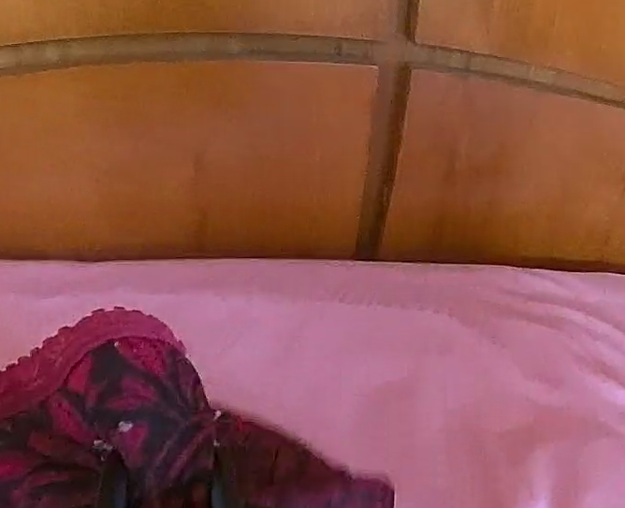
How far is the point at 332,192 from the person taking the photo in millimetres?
461

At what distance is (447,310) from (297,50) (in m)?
0.203

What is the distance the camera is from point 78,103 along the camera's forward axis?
38.0 centimetres

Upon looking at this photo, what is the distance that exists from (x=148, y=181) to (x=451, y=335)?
24.8cm

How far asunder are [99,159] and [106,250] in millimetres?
86

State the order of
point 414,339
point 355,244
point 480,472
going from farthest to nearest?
1. point 355,244
2. point 414,339
3. point 480,472

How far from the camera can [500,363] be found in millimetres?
351

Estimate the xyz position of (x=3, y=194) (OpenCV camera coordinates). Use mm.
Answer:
(-240, -52, 410)

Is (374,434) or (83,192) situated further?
(83,192)

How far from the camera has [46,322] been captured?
0.339 meters

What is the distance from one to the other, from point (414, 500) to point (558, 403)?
0.402 ft

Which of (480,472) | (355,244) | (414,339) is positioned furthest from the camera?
(355,244)

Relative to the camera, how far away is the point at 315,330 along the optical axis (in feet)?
1.182

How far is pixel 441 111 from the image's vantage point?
1.406 ft

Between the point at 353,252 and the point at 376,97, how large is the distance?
0.464ft

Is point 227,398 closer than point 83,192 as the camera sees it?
Yes

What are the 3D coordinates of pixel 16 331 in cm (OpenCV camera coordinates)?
(-18.4, 4.7, 32.7)

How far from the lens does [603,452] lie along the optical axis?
0.298 m

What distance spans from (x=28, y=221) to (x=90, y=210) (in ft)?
0.177

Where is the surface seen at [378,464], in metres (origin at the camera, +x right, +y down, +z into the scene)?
(0.037, 0.104, 0.280)

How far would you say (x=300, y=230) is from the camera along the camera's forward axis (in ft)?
1.572

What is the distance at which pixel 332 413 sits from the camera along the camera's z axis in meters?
0.307

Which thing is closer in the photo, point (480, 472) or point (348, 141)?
point (480, 472)
